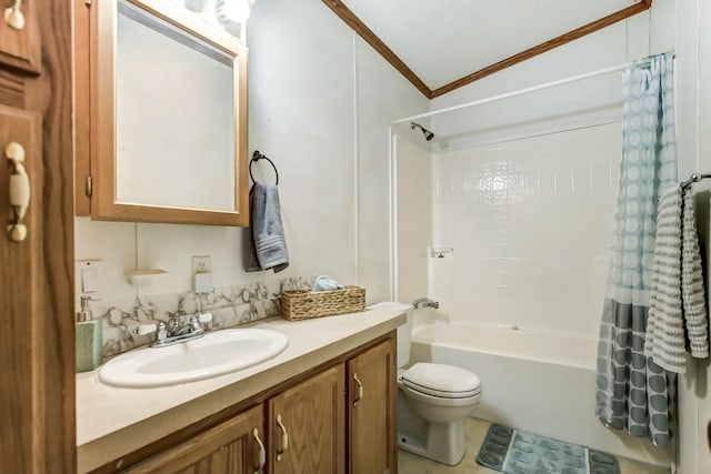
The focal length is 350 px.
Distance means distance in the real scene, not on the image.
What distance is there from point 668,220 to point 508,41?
174 cm

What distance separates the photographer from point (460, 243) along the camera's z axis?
9.87 feet

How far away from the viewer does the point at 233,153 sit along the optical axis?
1347mm

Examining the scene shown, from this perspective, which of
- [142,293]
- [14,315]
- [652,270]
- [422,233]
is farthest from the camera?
[422,233]

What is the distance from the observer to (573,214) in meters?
2.55

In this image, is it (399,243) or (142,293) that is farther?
(399,243)

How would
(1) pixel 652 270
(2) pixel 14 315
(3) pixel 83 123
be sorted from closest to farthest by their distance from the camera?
1. (2) pixel 14 315
2. (3) pixel 83 123
3. (1) pixel 652 270

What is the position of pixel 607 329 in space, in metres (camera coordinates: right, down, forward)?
(1.42, 0.52, 1.95)

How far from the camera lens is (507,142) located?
2.81 m

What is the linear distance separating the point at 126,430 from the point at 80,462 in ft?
0.24

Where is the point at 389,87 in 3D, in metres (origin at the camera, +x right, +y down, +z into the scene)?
(0.25, -1.10, 2.53)

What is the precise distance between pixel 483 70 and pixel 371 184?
1.49 meters

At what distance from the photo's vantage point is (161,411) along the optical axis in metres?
0.68

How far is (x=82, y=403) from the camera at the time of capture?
0.70 meters

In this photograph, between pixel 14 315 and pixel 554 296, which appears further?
pixel 554 296

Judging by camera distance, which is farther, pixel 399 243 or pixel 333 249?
pixel 399 243

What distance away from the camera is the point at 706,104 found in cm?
126

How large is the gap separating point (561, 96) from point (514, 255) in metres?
1.25

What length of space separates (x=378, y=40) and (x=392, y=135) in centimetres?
64

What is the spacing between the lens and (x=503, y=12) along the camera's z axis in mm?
2148

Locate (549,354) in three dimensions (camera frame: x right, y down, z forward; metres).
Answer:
(1.39, 0.85, 2.49)

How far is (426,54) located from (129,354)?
8.42 ft

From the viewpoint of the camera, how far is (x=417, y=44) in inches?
94.9
